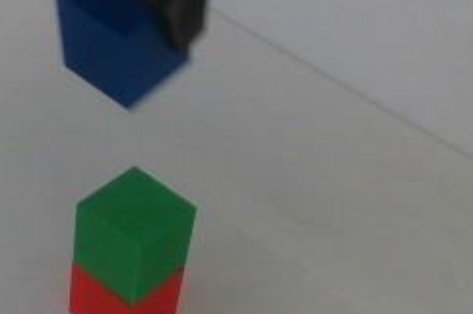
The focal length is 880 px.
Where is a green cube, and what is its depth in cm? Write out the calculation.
Position in the image: (134, 218)
Opposite edges: (97, 280), (165, 188)
Size in pixels = sqrt((165 - 97)^2 + (280 - 188)^2) = 114 px
Actual size ≈ 6.9 cm
Distance = focal length * actual size / size in pixels = 880 * 6.9 / 114 = 53.3 cm
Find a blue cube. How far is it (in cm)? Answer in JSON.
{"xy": [121, 55], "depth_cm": 42.3}
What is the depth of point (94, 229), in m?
0.51
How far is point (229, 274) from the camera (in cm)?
61.8
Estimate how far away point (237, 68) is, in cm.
78.7
